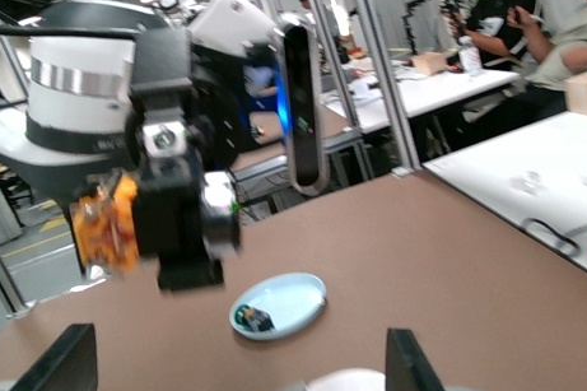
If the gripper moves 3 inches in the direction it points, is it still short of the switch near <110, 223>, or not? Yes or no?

Yes.

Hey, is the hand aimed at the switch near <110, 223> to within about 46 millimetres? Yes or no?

No.

